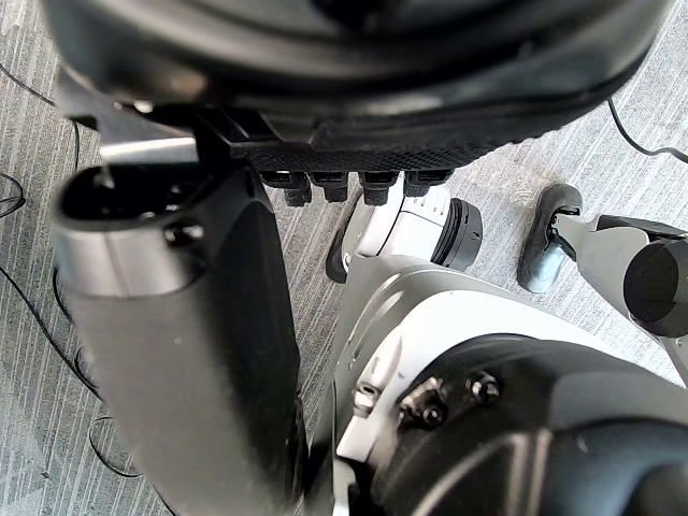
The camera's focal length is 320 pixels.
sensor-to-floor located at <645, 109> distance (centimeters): 54
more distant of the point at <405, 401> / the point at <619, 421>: point at <405, 401>
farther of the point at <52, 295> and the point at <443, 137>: point at <52, 295>
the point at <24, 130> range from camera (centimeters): 61
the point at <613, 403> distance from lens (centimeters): 6
